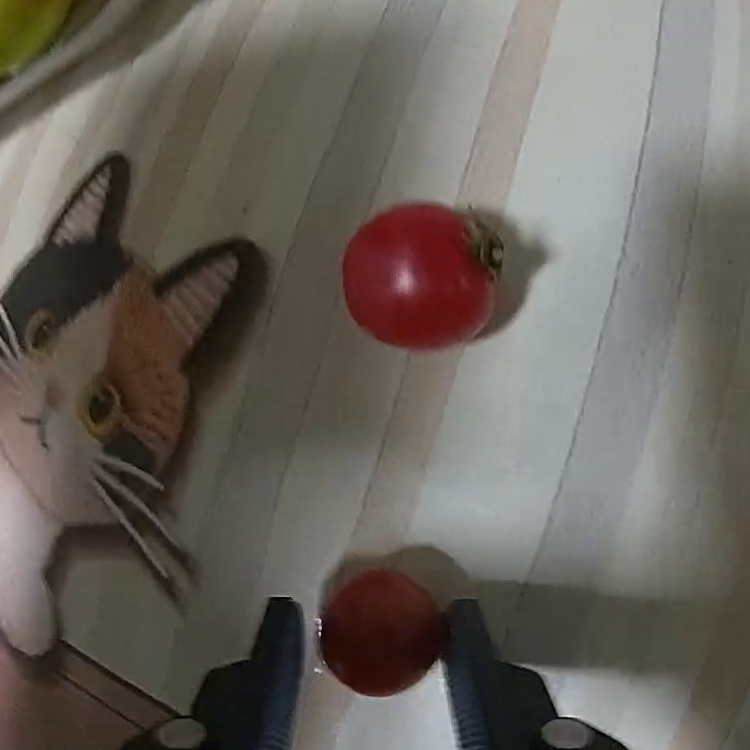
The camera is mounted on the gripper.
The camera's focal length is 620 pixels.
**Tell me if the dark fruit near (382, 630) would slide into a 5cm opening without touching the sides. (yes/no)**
yes

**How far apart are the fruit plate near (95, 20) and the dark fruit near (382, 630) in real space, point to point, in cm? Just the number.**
20.1

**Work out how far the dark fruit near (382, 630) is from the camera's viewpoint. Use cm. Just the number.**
11.4

